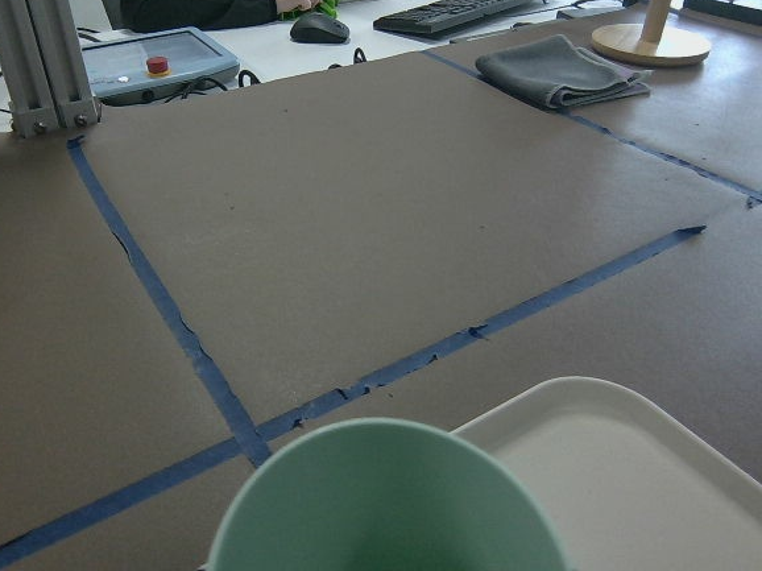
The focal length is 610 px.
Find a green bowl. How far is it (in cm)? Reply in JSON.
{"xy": [364, 495], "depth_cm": 19.0}
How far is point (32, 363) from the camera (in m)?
0.305
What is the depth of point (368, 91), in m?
0.612
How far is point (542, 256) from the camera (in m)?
0.378
